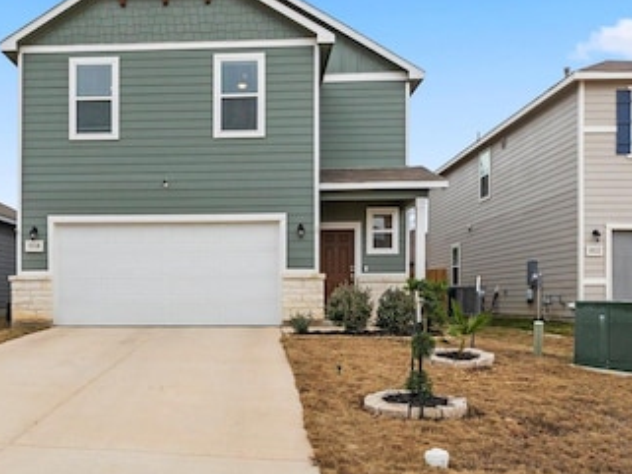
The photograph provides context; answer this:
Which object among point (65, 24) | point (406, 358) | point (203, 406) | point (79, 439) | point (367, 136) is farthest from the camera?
point (367, 136)

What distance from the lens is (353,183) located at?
43.4ft

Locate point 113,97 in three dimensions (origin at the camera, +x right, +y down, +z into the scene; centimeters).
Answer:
(-428, -294, 1229)

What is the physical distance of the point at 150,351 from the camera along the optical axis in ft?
29.1

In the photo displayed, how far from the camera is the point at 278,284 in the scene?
12325 mm

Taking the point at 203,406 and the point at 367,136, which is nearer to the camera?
the point at 203,406

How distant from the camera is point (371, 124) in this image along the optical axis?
15.1 metres

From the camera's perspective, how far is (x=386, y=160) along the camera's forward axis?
49.2 ft

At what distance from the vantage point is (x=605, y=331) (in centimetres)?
882

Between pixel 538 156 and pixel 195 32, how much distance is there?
10.4 metres

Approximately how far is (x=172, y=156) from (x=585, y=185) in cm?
999

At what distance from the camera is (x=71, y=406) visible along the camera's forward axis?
5671 mm

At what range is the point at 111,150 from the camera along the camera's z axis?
39.9ft

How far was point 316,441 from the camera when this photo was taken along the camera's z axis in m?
4.88

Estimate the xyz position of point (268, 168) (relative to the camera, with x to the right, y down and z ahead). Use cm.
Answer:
(-103, -142, 1248)

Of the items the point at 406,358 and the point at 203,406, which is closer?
the point at 203,406

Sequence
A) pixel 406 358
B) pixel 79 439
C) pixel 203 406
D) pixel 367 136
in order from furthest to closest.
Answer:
1. pixel 367 136
2. pixel 406 358
3. pixel 203 406
4. pixel 79 439

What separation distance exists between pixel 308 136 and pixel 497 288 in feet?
33.8

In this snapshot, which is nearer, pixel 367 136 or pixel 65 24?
pixel 65 24

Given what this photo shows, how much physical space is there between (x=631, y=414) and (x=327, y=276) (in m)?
8.48

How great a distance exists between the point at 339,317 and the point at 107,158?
5.80 meters

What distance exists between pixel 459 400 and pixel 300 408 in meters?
1.60

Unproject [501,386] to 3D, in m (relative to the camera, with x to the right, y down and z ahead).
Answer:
(2.12, 1.76, 7.26)
